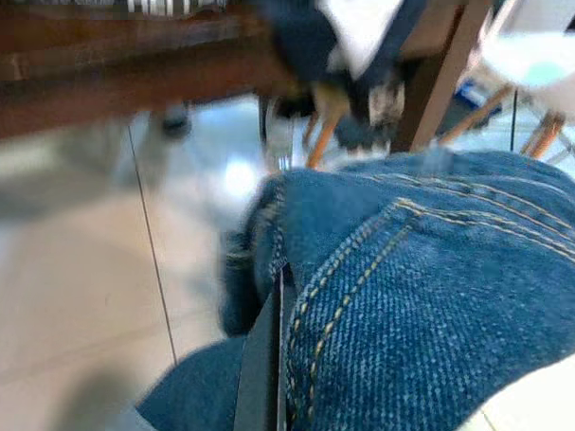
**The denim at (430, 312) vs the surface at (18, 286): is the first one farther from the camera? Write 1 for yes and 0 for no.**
0

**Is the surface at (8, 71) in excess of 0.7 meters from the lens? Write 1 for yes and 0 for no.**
0

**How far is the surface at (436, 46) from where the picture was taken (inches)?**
The depth is 17.6 inches.

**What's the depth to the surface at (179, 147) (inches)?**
Somewhere near 48.4 inches.

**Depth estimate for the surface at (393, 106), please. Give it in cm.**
Depth: 63.3 centimeters.

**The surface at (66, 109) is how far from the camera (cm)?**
Maybe 30.6 centimeters.

